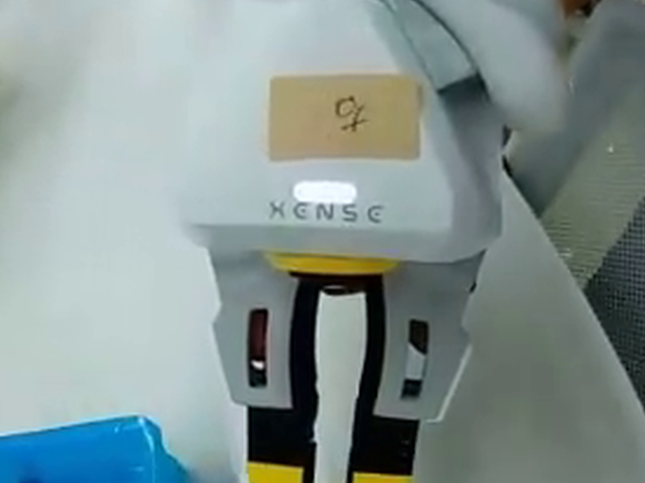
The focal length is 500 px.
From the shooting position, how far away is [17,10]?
80.6cm

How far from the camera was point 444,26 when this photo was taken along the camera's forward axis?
0.08m

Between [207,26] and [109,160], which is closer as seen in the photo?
[109,160]

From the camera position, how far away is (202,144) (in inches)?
3.39

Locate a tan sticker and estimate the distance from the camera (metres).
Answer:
(345, 113), 0.082 metres

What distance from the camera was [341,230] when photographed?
0.08m

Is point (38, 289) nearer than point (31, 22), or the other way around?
point (38, 289)

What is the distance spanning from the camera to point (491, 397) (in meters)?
0.24

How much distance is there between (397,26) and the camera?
8.5 centimetres

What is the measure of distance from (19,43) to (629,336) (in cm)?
88.9

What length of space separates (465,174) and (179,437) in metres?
0.22

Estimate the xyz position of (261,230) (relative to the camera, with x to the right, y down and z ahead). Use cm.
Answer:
(-1.1, -0.2, 8.6)

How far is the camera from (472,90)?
0.09 metres

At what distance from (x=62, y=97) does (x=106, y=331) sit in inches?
13.61

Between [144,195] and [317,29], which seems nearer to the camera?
[317,29]

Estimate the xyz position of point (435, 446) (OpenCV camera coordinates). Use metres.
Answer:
(0.057, 0.102, 0.229)

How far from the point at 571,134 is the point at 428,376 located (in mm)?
245

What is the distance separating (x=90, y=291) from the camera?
31.2 centimetres
